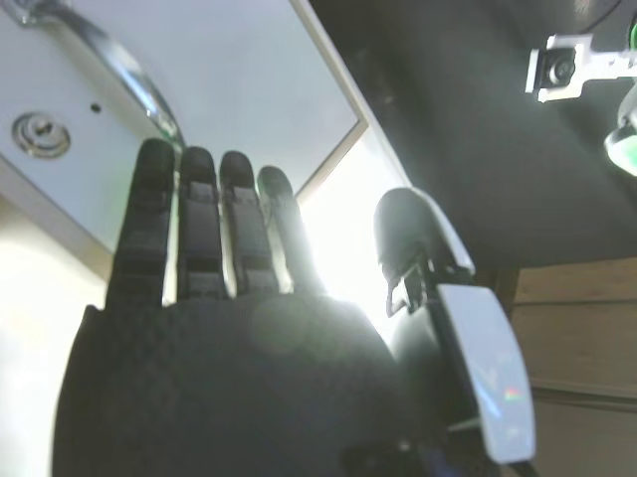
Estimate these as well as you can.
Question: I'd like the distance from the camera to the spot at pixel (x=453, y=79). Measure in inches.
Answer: 30.8

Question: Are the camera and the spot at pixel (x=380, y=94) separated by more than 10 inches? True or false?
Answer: True

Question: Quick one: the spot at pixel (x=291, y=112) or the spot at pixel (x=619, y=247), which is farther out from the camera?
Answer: spot at pixel (x=619, y=247)

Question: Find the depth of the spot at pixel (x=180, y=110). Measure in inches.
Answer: 8.0

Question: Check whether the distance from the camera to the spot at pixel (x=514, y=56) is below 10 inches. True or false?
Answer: False

